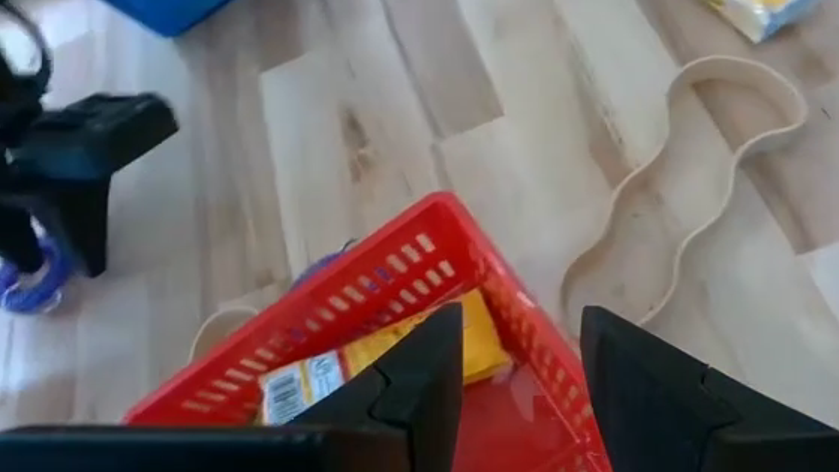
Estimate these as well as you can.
Looking at the image, how far left or right of the fingertips is the red basket at pixel (531, 468) in cm? The left/right displacement of the red basket at pixel (531, 468) relative to the tool tip is 1.1 cm right.
Calculate the tool-frame translation, excluding approach, that aligns the gripper with the small packet at pixel (761, 0). Use cm. In the wrist camera view, aligning the jaws with the small packet at pixel (761, 0) takes a move of 12.0 cm right and 8.8 cm up.
Using the camera on the wrist, should the hand be nudged up or down to point right at the blue basket at pixel (168, 0)? Aiming the end effector at the blue basket at pixel (168, 0) requires, in the camera image, a move up.
The gripper must shift which way to line up with the blue basket at pixel (168, 0), left or right? To line up with the blue basket at pixel (168, 0), the gripper must shift left.
Quick check: fingertips to the blue basket at pixel (168, 0), along the approach axis, how far in cm? Projected onto the approach axis, the distance from the fingertips to the blue basket at pixel (168, 0) comes to 25.2 cm.
